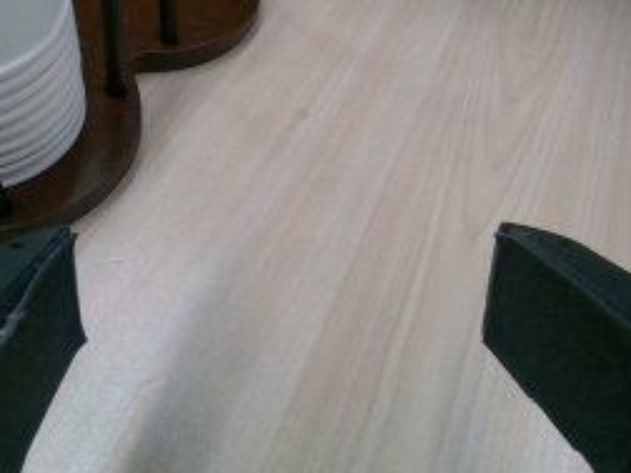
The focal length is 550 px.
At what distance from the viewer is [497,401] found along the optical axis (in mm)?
180

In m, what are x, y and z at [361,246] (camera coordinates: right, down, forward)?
(0.016, 0.003, 0.199)

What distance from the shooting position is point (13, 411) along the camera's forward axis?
0.068 meters

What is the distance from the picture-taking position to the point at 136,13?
22.3cm

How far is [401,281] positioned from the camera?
0.196 m

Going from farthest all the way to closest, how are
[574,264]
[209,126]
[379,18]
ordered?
[379,18], [209,126], [574,264]

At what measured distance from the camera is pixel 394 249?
0.202m

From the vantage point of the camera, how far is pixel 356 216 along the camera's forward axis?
20.6cm

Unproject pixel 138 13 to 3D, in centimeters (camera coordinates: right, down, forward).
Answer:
(-7.6, -9.6, 22.3)

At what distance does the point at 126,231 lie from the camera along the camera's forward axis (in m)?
0.179

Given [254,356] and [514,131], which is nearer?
[254,356]

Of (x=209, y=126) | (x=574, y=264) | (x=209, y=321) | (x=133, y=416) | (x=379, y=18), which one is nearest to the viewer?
(x=574, y=264)

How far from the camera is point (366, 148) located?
225mm

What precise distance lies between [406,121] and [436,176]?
30 millimetres

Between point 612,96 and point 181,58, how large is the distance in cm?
20.3

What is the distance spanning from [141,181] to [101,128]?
24 millimetres

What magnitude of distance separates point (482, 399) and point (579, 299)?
0.359ft

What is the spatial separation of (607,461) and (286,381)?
4.00 inches

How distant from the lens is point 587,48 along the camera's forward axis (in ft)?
0.973

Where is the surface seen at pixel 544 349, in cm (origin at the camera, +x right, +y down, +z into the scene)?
(3.4, 1.7, 8.8)

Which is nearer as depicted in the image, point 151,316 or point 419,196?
point 151,316

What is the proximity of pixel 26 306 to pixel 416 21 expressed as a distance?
25.6 cm

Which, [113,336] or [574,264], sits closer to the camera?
[574,264]
